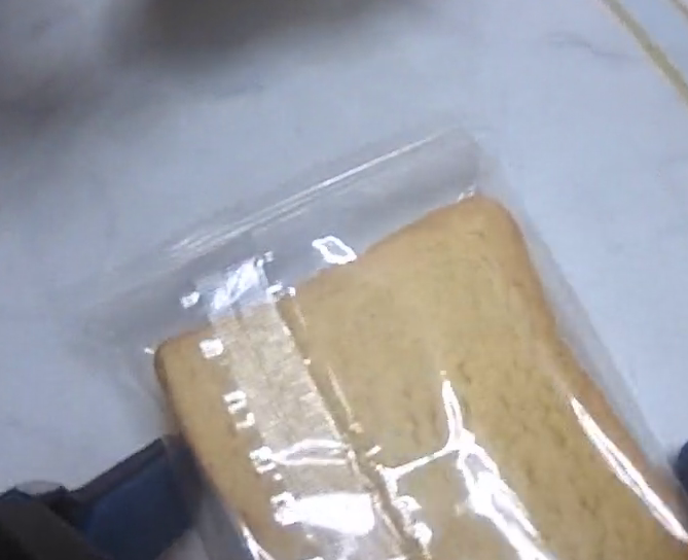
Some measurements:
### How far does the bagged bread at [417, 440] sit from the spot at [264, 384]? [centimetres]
~2.8cm.

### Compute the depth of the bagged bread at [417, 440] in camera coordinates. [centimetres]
~12.5cm.

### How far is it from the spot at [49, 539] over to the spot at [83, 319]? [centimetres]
~10.9cm.

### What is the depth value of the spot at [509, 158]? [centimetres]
~18.7cm.

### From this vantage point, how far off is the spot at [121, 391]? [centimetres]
~17.1cm.

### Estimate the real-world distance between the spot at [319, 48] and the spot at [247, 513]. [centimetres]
~13.6cm.

